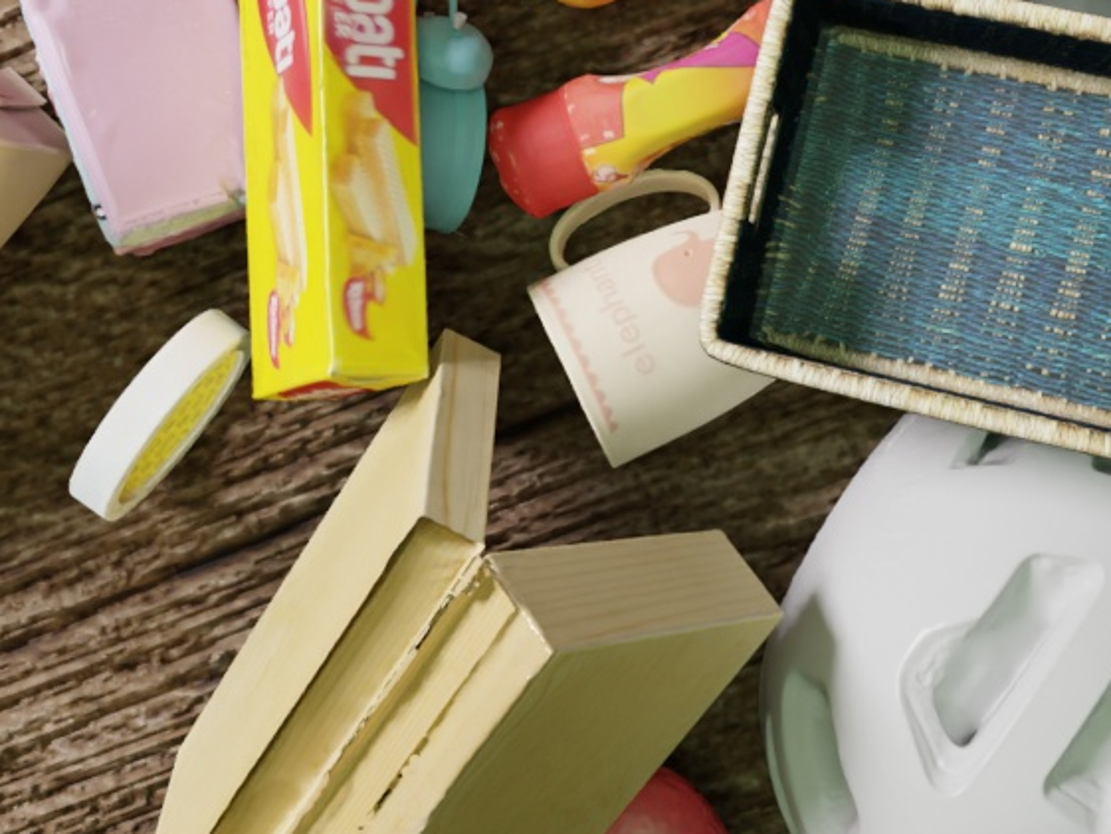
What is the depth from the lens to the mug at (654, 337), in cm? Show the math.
Edges: (601, 190), (710, 422)
Real size across the line of sight ≈ 10.4 cm
Size in pixels = √((710 - 601)² + (422 - 190)²) = 256 px
Focal length ≈ 1820 px
Depth = focal length · real size / size in pixels = 1820 · 10.4 / 256 = 73.9 cm
